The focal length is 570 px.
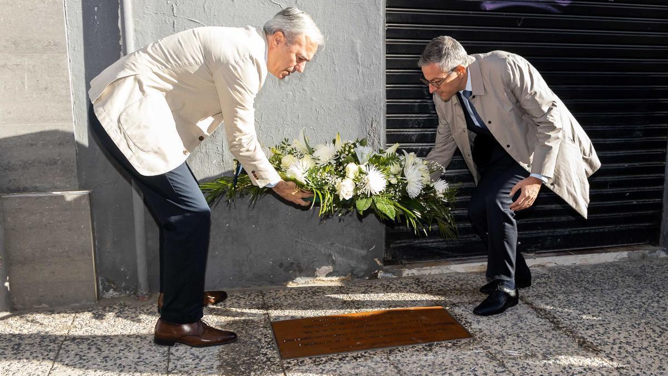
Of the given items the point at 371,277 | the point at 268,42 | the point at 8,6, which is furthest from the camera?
the point at 371,277

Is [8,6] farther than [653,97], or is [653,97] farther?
[653,97]

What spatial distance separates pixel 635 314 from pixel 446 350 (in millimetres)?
1477

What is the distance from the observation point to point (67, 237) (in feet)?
12.6

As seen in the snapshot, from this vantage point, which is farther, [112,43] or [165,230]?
[112,43]

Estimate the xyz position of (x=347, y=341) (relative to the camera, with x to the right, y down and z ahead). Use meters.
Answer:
(0.08, 0.90, 3.32)

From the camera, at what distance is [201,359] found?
3.11 meters

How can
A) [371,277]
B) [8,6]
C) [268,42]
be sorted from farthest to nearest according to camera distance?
[371,277] > [8,6] > [268,42]

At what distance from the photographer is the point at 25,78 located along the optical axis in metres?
3.68

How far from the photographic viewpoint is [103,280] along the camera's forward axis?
408 cm

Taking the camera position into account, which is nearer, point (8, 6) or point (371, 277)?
point (8, 6)

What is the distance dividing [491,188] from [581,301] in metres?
1.10

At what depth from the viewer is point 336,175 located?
370 cm

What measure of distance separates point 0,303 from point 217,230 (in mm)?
1490

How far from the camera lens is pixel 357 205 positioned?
11.8 ft

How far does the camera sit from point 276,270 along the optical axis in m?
4.38

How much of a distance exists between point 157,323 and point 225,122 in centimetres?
124

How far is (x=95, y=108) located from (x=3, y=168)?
1.28 meters

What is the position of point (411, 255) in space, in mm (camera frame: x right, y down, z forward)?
(656, 578, 4816)

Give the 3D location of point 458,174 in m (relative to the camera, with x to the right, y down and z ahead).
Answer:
(1.06, -0.12, 4.81)

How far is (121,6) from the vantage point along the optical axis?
3.76 metres

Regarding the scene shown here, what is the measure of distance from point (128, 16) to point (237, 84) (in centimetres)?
140

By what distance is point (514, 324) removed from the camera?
11.8 ft
